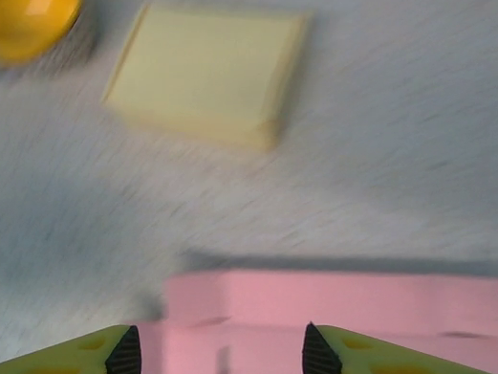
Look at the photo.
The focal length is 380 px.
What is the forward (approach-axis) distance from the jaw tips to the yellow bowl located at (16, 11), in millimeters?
348 millimeters
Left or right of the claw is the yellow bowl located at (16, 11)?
left
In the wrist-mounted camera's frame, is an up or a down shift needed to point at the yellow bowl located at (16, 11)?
up
